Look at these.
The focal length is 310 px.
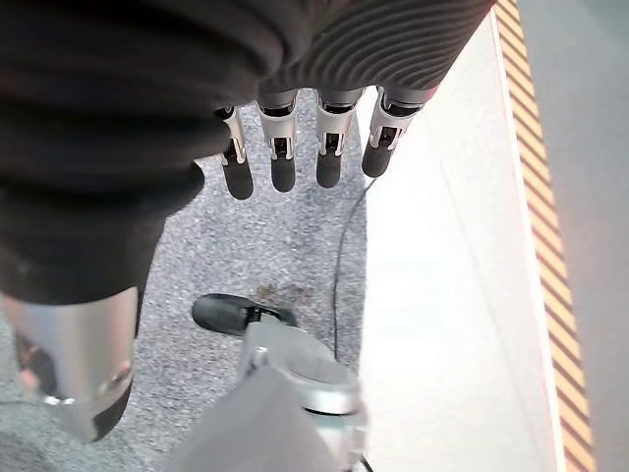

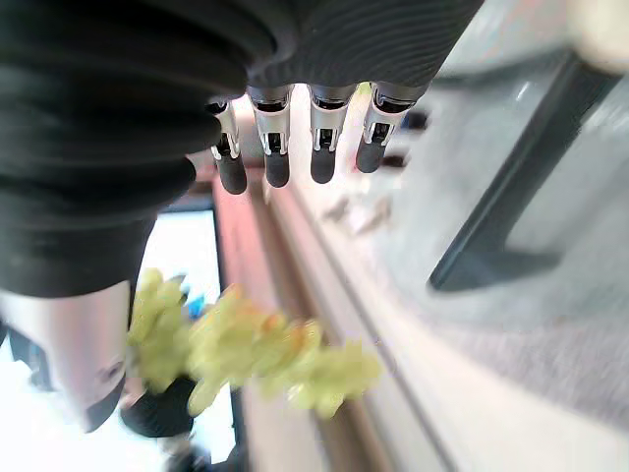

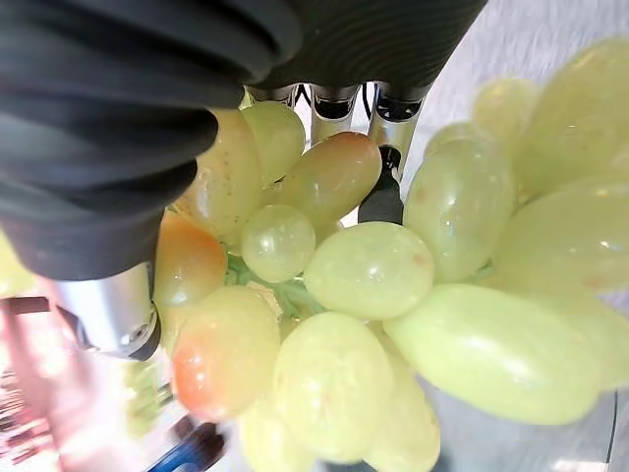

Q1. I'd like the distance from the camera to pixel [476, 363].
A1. Approx. 7.0 centimeters.

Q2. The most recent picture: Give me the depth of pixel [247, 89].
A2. Approx. 10.4 centimeters.

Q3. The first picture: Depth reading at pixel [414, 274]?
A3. Approx. 73.2 centimeters.

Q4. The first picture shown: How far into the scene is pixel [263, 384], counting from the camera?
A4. Approx. 22.6 centimeters.

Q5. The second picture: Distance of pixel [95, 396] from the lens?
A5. Approx. 9.7 centimeters.

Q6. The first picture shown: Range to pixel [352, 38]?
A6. Approx. 7.4 centimeters.

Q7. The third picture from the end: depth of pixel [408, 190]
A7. Approx. 76.5 centimeters.

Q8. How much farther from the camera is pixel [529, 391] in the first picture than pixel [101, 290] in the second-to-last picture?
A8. 69.1 centimeters.

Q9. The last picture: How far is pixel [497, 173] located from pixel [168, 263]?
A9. Approx. 9.0 centimeters.

